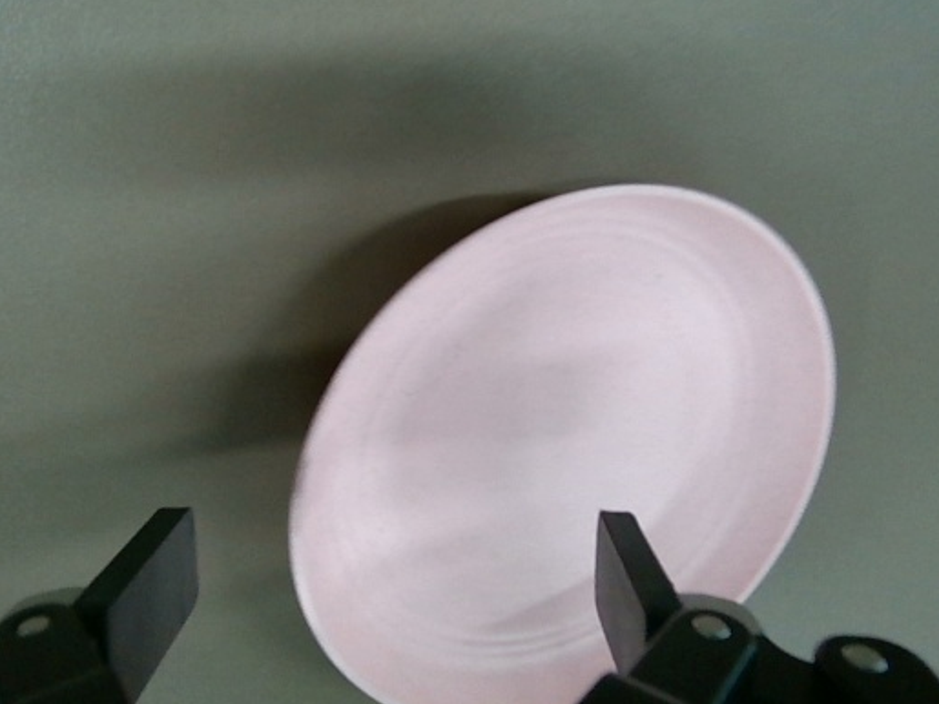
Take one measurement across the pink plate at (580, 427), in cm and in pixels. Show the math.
Real size ~ 19.7 cm
Opposite edges: (302, 610), (814, 287)
Size in pixels = sqrt((814 - 302)**2 + (610 - 287)**2) = 605 px
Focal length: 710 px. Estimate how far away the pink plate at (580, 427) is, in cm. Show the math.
Distance from the camera = focal length * real size / size in pixels = 710 * 19.7 / 605 = 23.1 cm
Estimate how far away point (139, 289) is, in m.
0.196
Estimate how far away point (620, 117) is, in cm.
22.9
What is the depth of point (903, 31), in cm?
25.5
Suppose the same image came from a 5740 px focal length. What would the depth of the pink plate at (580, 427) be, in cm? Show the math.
Distance from the camera = focal length * real size / size in pixels = 5740 * 19.7 / 605 = 186.9 cm
